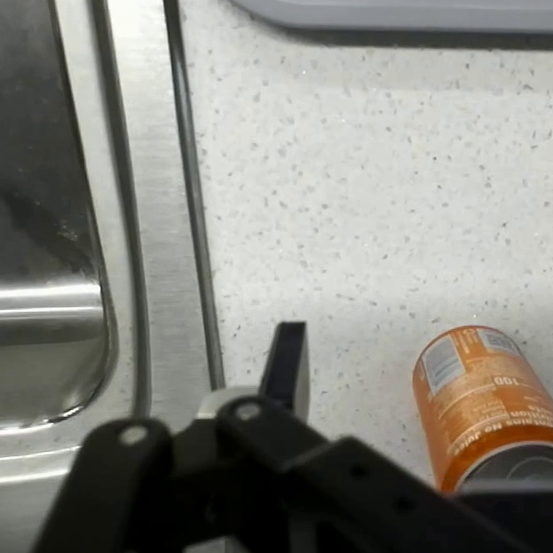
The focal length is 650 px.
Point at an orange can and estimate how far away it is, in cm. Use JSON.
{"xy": [494, 425], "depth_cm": 23.1}
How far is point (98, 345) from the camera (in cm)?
38.4
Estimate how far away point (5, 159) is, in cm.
40.7
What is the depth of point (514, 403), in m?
0.244
